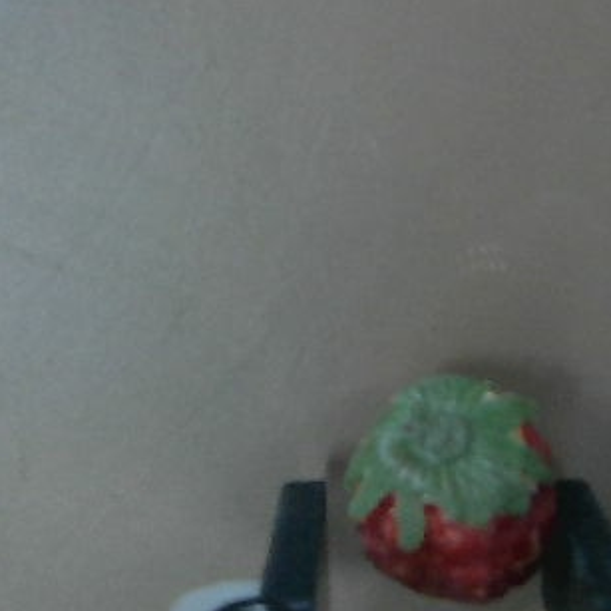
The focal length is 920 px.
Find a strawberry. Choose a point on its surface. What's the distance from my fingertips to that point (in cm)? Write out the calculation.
Where the fingertips would meet: pixel (433, 538), depth ≈ 16.0 cm
Strawberry: pixel (450, 476), depth ≈ 12.7 cm
Forward = object depth − fingertip depth = 12.7 − 16.0 = -3.3 cm
Right of the fingertips ≈ 0.0 cm
Down from the fingertips ≈ -2.0 cm
Distance = √(forward² + right² + down²) = √((-3.3)² + 0.0² + (-2.0)²) = 3.9 cm
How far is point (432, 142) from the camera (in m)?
0.149
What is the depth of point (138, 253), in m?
0.156
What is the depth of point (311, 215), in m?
0.152
